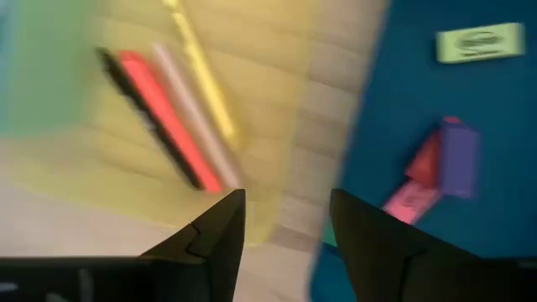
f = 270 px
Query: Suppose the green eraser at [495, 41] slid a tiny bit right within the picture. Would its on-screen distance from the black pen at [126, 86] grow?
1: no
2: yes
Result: 2: yes
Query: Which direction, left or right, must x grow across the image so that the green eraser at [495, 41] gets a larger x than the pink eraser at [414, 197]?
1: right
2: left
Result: 1: right
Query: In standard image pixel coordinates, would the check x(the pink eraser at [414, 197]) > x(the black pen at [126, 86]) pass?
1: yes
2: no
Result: 1: yes
